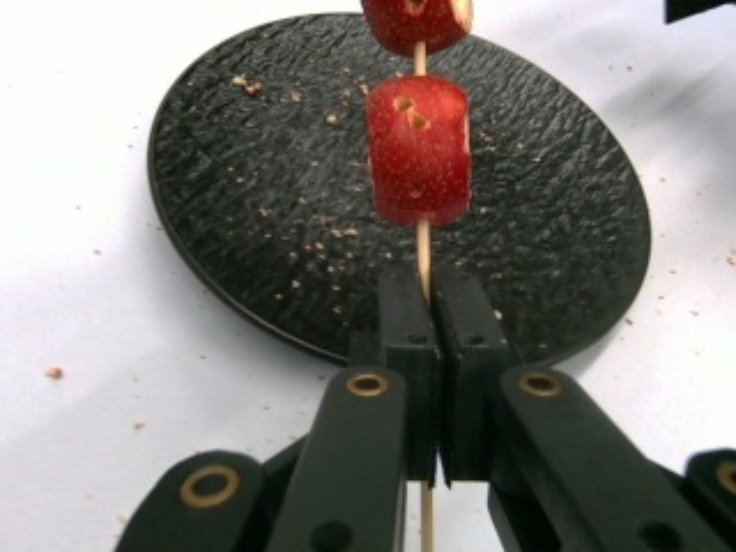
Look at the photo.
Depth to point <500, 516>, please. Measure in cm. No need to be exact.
Its depth is about 7 centimetres.
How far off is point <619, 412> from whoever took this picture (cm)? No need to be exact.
About 18 centimetres.
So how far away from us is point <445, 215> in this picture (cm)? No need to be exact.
Somewhere near 9 centimetres.
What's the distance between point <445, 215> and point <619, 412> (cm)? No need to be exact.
Just about 13 centimetres.
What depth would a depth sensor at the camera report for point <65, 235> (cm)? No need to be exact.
Roughly 19 centimetres.
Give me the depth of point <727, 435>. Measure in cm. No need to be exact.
Approximately 18 centimetres.
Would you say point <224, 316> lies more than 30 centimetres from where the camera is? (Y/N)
N
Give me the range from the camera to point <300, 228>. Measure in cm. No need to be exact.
19 centimetres.
